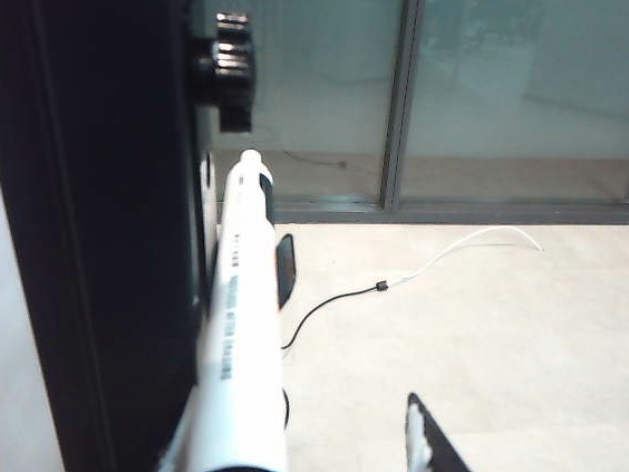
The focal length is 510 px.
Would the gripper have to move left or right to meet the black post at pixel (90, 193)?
left
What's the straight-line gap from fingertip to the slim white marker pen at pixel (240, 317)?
~2 centimetres
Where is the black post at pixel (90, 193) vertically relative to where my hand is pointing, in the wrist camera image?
up: 4 centimetres
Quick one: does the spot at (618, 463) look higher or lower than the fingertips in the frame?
lower
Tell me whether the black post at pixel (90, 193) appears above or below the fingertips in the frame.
above
